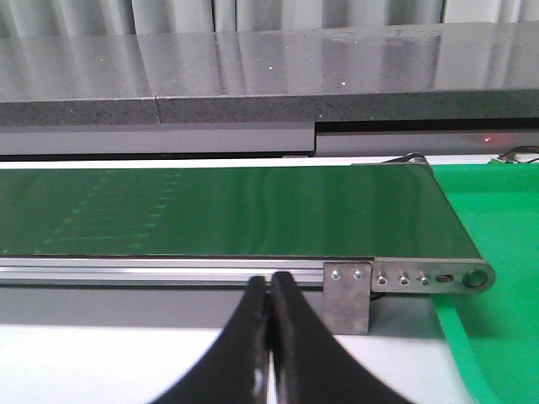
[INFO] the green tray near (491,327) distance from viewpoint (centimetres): 31.6
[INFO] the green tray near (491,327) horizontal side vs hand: right
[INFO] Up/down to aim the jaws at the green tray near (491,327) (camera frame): down
